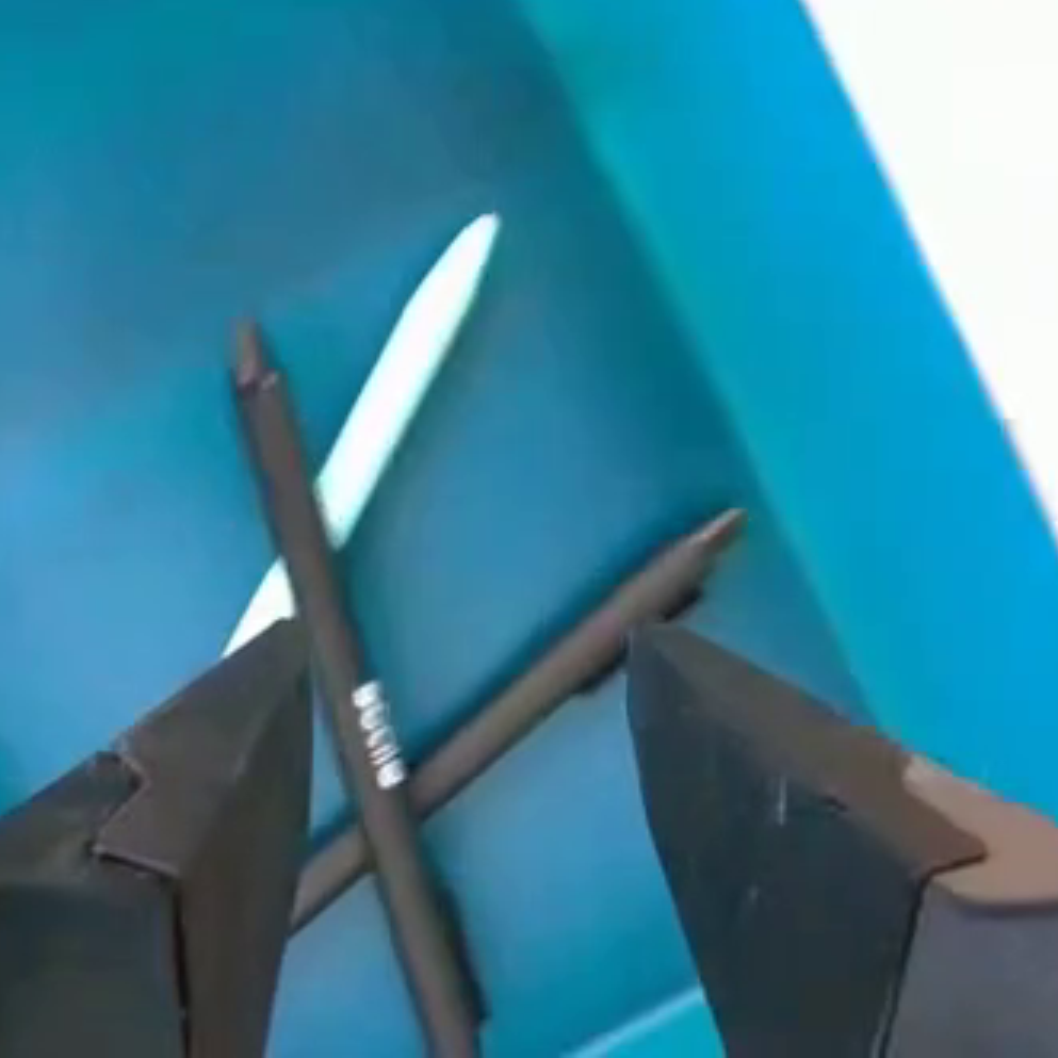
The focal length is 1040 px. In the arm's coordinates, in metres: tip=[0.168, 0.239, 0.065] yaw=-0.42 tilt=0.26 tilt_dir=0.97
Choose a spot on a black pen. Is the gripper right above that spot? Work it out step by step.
Black pen: at (350, 692)
Going straight down, the gripper lands at: (433, 556)
Gap right in the image ≈ -0.016 m
Gap up in the image ≈ -0.023 m
Image right, in the arm's axes = (cos(yaw), sin(yaw)) = (cos(-0.42), sin(-0.42)) = (0.913, -0.408)
Image up, in the arm's axes = (-sin(yaw), cos(yaw)) = (0.408, 0.913)
Move = gap right · image right + gap up · image up = -0.016 · (0.913, -0.408) + (-0.023) · (0.408, 0.913) = (-0.024, -0.014) m
Goal = tip + move = (0.168, 0.239) + (-0.024, -0.014) = (0.144, 0.225) m
Distance to move = √((-0.024)² + (-0.014)²) = 0.028 m
Lined up (within 0.02 m)? 0.028 ≥ 0.02, so no
